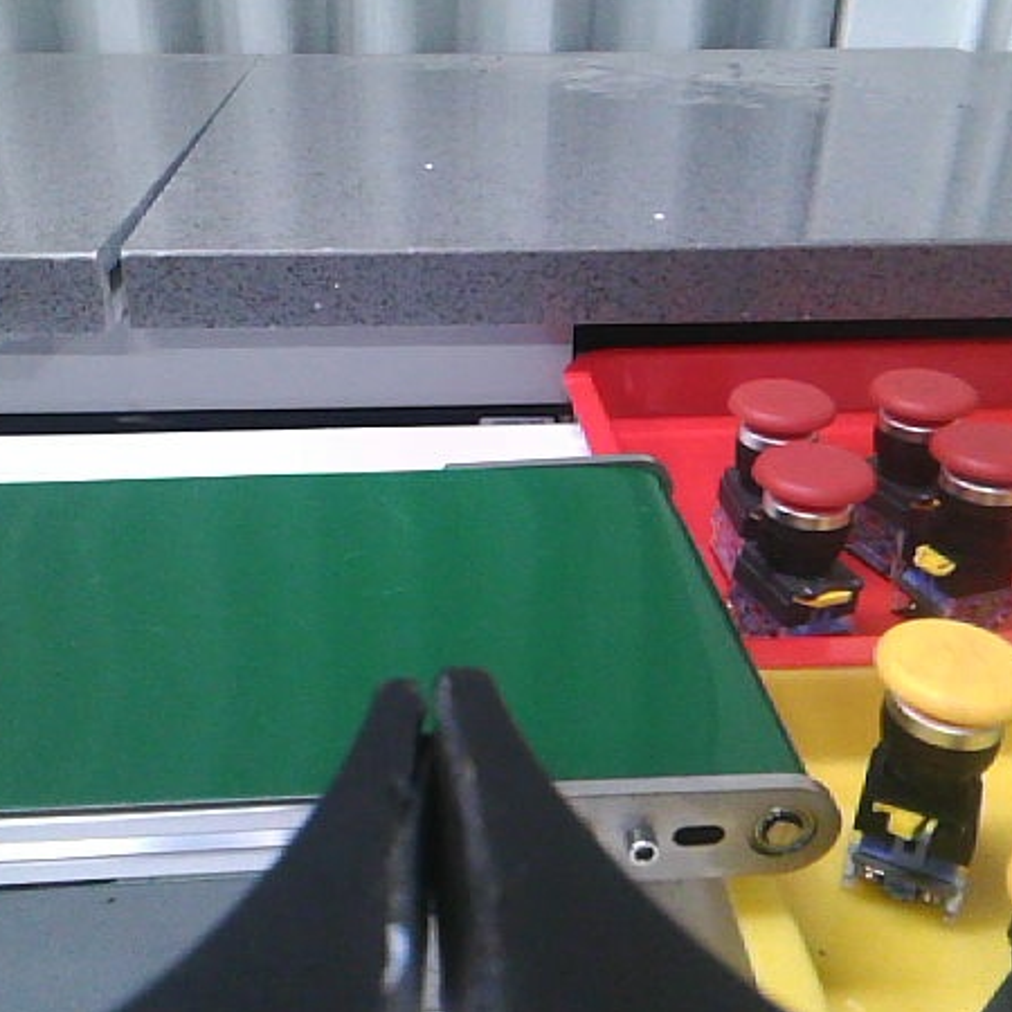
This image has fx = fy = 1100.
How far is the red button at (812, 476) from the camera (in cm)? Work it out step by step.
True span ≈ 3.7 cm
Edges: (754, 476), (873, 476)
Span in pixels = 873 − 754 = 119 px
Distance from the camera = focal length × true span / span in pixels = 1100 × 3.7 / 119 = 34.2 cm
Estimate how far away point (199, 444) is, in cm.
55.1
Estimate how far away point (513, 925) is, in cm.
7.0
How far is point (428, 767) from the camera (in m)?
0.092
